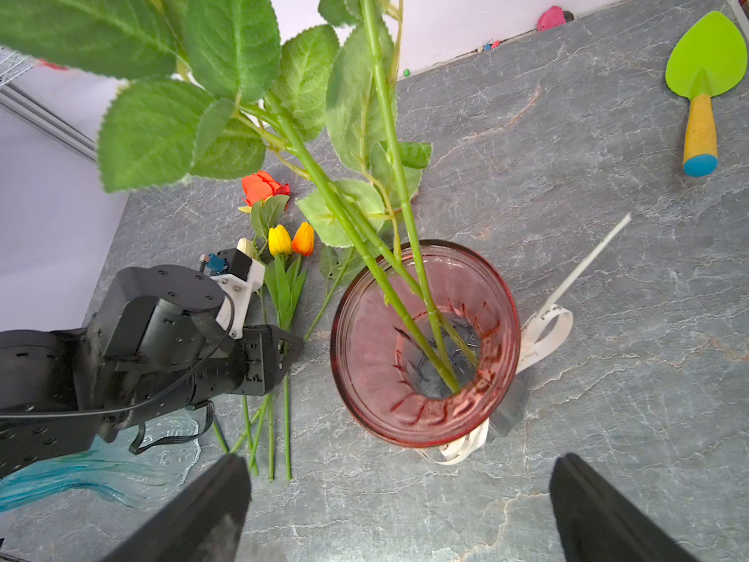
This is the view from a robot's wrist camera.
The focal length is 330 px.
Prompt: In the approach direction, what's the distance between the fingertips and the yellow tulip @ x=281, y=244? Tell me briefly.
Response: 0.390 m along the approach axis.

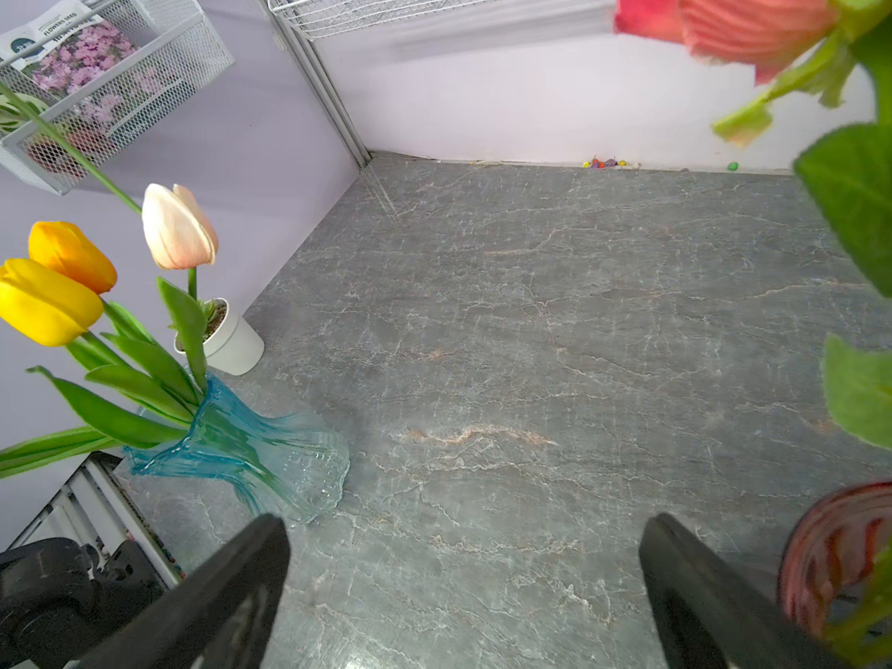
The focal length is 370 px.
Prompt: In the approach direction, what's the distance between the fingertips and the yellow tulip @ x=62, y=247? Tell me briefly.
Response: 0.140 m along the approach axis.

